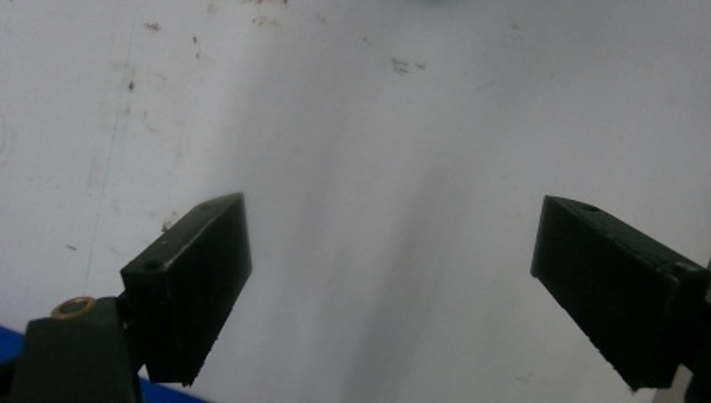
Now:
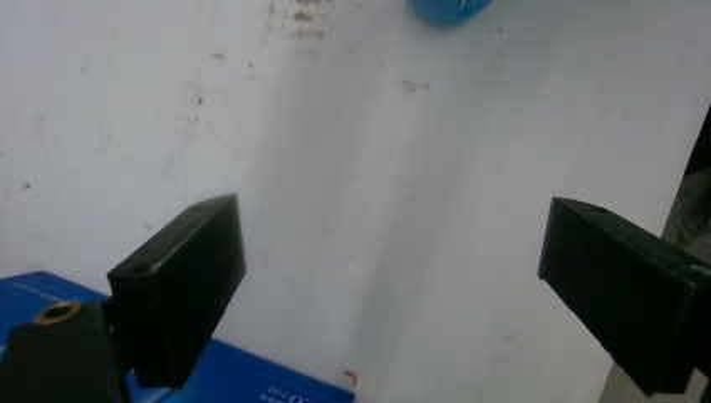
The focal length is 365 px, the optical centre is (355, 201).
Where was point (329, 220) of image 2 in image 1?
[301, 237]
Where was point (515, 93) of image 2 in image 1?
[533, 75]
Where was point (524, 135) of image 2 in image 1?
[543, 128]
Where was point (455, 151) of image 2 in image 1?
[458, 150]
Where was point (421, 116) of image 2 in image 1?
[415, 105]
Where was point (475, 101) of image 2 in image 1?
[483, 85]
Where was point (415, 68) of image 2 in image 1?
[406, 42]
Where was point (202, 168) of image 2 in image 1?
[137, 173]
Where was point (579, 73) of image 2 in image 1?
[614, 49]
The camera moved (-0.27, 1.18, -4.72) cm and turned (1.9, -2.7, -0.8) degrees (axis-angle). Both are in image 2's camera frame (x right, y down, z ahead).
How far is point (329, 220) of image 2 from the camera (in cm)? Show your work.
Match in image 1: (301, 237)
Lens distortion: small
With the camera's turn undone = (301, 237) rotated by (-1.9, 2.7, 0.8) degrees = (318, 248)
Parallax in y = 248 - 220 = 28 px
Pixels from centre = 248 - 201 = 47 px
Depth = (focal length × move down - pixels from centre × move ahead) / parallax = (365 × 1.18 - 47 × (-4.72)) / 28 = (430.7 - (-221.84)) / 28 = 652.54 / 28 = 23.3 cm
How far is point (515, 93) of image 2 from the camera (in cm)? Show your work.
Match in image 1: (533, 75)
Lens distortion: small
With the camera's turn undone = (533, 75) rotated by (-1.9, 2.7, 0.8) degrees = (554, 88)
Parallax in x = 554 - 515 = 39 px
Pixels from centre = 554 - 355 = 199 px
Depth = (focal length × move right - pixels from centre × move ahead) / parallax = (365 × (-0.27) - 199 × (-4.72)) / 39 = (-98.55 - (-939.28)) / 39 = 840.73 / 39 = 21.6 cm
